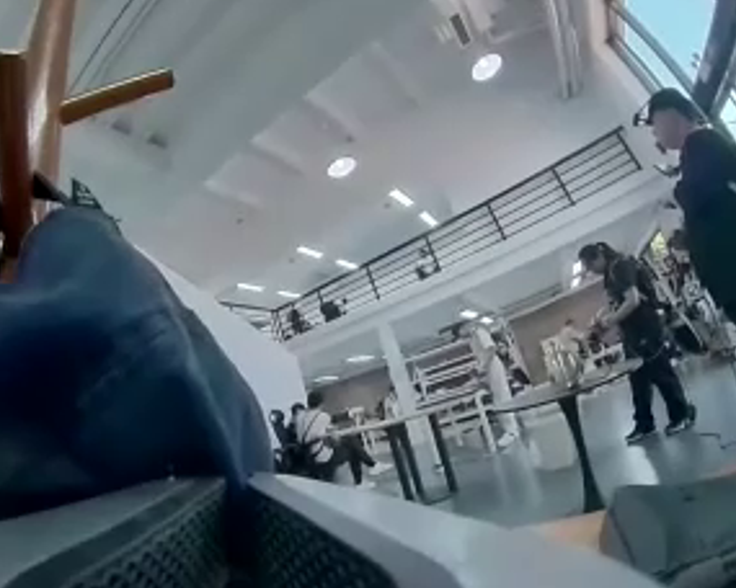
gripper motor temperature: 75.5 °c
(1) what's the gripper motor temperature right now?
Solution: the gripper motor is at 75.5 °c.
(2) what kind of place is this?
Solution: it's a large indoor hall with a high white ceiling and a shiny grey floor.
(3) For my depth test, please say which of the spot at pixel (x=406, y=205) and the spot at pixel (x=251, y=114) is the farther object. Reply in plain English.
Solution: The spot at pixel (x=406, y=205), I'd say.
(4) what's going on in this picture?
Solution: it's a tilted, low view of a big bright indoor space with several people standing or sitting around tables, a railed upper level above them, and some dark blue fabric close to the camera.
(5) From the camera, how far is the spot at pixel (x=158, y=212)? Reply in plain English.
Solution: Approximately 7.1 ft.
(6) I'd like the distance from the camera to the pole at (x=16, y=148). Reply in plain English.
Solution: Depth: 0.3 ft.
